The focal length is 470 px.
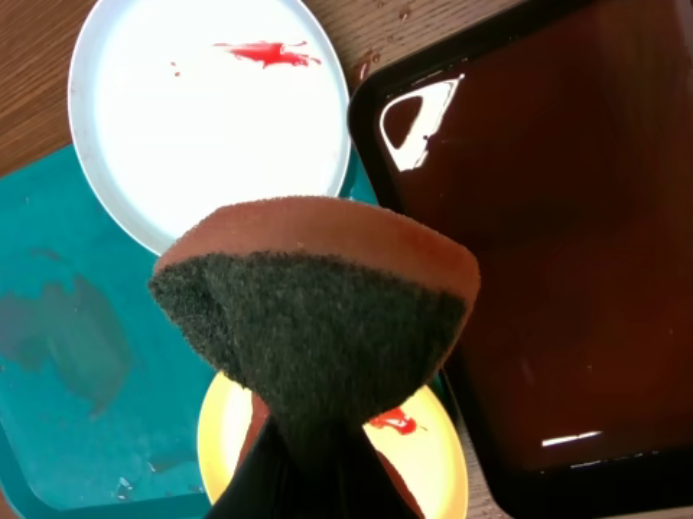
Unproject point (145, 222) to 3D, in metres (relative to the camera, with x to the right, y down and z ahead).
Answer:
(-0.143, -0.026, 0.321)

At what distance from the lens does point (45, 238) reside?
356mm

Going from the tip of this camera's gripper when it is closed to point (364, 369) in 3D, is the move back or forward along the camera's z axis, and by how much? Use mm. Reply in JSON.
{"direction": "back", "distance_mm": 18}

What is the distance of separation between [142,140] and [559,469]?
1.114 feet

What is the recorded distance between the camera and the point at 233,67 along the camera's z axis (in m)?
0.278

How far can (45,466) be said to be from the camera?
15.97 inches

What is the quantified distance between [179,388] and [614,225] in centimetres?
31.3

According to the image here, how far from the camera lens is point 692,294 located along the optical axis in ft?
0.868

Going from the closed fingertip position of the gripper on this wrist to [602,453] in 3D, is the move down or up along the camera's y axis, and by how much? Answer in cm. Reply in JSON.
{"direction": "down", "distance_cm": 8.1}

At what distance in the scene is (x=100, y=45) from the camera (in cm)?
27.7

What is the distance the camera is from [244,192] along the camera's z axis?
304 mm

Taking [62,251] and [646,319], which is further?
[62,251]

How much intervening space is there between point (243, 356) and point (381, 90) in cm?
22.2

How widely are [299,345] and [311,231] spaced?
18 millimetres

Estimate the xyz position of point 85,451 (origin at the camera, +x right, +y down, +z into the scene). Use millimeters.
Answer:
(-228, 169, 392)

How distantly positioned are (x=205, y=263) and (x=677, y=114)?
0.270 metres

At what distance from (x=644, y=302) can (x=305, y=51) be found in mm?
236

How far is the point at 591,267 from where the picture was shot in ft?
0.893

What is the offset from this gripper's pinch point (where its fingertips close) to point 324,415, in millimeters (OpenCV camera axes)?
(4, -9, -18)

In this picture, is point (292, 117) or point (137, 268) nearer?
point (292, 117)

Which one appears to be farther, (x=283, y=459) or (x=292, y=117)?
(x=292, y=117)

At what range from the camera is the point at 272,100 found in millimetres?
280

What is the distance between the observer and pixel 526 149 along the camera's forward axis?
0.875 feet

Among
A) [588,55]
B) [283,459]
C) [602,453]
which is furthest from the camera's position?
[602,453]

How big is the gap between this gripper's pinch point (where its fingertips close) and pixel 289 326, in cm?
3.2

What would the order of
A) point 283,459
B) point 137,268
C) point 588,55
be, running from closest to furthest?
point 283,459 → point 588,55 → point 137,268

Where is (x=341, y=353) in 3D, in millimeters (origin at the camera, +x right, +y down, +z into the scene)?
(-1, 15, 75)
